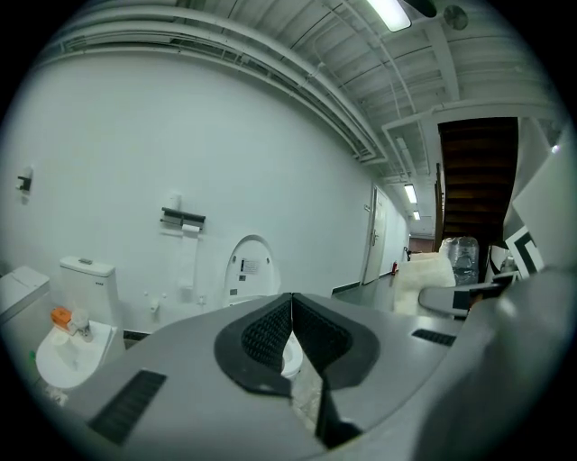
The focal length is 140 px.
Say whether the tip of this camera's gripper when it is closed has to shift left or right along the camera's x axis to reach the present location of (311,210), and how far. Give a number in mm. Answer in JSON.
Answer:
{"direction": "right", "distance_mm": 232}

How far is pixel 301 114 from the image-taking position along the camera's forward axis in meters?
1.325

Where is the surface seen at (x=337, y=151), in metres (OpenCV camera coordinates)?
(0.687, -1.117, 1.730)

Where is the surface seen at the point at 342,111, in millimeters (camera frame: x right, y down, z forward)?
(609, -1378, 1222)

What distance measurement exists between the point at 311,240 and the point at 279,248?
418 millimetres

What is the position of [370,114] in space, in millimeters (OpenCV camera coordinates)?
(1134, -1607, 1388)

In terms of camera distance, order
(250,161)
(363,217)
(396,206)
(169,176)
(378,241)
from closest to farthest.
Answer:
(169,176), (250,161), (363,217), (378,241), (396,206)

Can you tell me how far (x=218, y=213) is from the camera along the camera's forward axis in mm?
929

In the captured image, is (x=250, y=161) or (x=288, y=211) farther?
(x=288, y=211)

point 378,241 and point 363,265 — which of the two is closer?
point 363,265

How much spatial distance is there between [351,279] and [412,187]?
8.278 ft

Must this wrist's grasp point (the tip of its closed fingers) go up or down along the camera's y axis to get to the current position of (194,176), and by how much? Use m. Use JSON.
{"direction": "up", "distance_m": 0.432}

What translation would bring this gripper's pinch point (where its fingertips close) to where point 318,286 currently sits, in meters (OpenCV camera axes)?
(0.358, 0.664, 1.503)

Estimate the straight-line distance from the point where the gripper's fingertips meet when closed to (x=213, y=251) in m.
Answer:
0.993

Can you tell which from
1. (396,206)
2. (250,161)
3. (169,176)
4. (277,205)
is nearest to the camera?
(169,176)

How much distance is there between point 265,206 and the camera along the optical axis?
114.4cm

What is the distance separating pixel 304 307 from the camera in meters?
0.089

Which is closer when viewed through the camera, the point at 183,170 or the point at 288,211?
the point at 183,170

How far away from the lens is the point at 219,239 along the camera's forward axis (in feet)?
3.095

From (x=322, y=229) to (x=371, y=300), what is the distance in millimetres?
1415

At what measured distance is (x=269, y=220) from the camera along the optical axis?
117.2cm

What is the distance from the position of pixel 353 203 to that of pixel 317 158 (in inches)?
37.63

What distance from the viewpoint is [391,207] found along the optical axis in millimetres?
3172

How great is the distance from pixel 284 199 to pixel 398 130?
6.403 feet

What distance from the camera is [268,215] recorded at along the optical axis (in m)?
1.163

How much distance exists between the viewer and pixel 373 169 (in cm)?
247.8

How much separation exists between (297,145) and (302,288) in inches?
61.79
